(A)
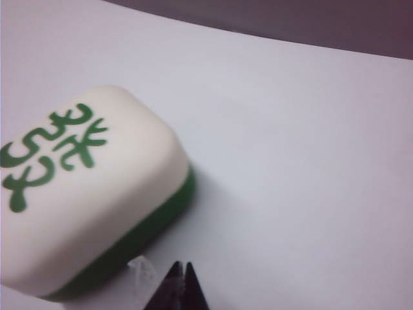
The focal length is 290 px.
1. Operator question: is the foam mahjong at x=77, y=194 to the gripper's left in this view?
yep
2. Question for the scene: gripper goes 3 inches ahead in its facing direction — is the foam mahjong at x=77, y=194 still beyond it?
nope
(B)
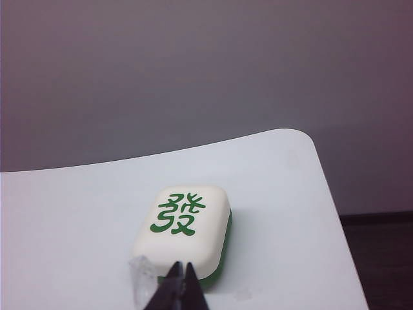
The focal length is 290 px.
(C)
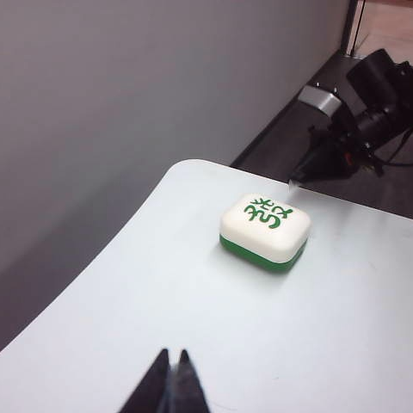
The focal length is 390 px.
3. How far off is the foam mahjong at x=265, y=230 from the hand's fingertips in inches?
15 inches
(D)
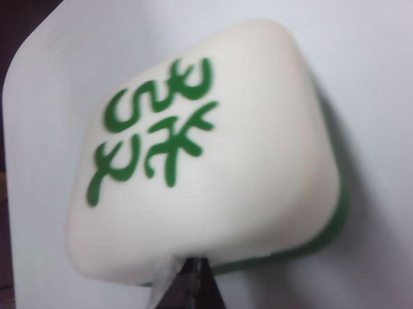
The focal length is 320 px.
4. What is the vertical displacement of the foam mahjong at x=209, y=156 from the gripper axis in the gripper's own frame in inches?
up by 1 inch
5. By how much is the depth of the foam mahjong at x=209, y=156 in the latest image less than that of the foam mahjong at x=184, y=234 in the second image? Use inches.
7 inches
